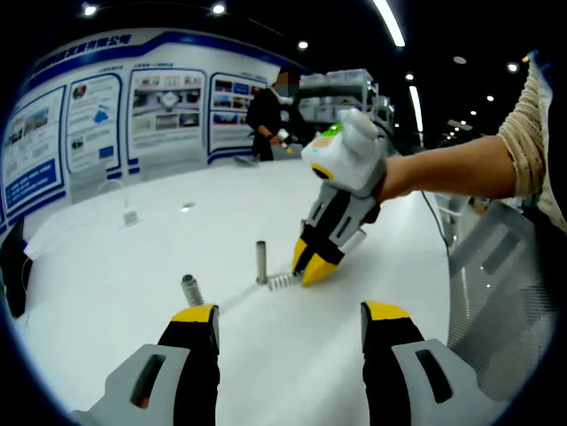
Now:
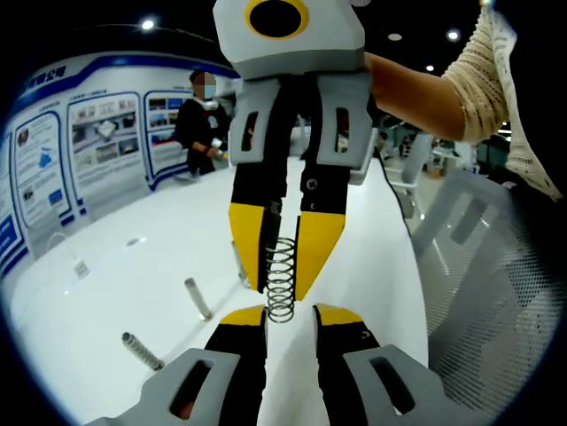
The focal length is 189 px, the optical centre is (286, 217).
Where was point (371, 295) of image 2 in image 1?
[408, 294]
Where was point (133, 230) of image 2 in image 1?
[191, 195]
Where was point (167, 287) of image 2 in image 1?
[225, 250]
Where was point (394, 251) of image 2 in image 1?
[433, 264]
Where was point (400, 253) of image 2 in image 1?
[437, 267]
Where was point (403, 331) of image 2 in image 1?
[429, 330]
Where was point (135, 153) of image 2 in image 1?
[195, 128]
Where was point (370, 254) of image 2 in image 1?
[412, 261]
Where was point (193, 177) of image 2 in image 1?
[253, 162]
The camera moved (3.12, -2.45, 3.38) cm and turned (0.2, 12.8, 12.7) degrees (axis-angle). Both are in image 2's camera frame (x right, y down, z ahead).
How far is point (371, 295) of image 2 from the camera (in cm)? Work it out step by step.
Same point in image 1: (408, 294)
Lens distortion: too large to triangulate
Depth ≈ 19.8 cm
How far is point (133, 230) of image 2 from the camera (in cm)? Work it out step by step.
Same point in image 1: (191, 195)
Lens distortion: too large to triangulate
Depth ≈ 43.2 cm
